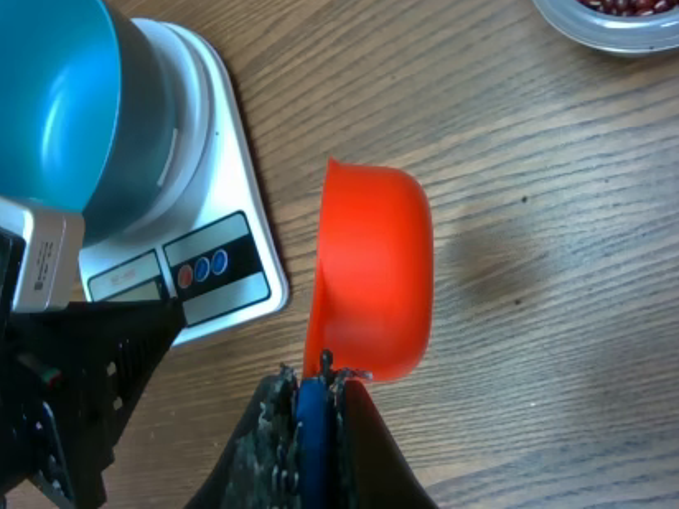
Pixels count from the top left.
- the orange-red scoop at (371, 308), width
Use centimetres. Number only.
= 2.9
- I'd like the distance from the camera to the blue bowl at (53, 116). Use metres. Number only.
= 0.369
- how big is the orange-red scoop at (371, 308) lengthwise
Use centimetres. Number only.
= 5.3
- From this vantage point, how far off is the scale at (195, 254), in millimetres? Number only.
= 334
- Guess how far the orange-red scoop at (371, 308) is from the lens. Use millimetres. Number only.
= 128
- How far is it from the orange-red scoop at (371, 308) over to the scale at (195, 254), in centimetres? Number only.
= 22.6
